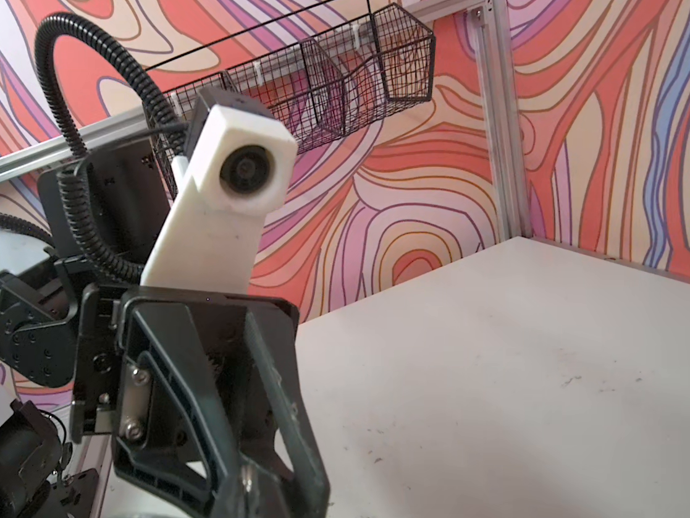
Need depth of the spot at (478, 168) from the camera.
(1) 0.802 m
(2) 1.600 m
1
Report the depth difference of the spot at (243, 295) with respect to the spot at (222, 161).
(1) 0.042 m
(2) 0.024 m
1
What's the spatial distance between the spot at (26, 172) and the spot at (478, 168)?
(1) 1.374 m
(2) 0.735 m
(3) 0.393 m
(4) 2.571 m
2
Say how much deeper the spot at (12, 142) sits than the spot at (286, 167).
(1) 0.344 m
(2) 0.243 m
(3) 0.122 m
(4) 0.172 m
1
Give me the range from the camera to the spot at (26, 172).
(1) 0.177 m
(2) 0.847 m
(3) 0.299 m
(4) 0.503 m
4
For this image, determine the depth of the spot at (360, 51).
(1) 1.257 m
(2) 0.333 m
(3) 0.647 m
3
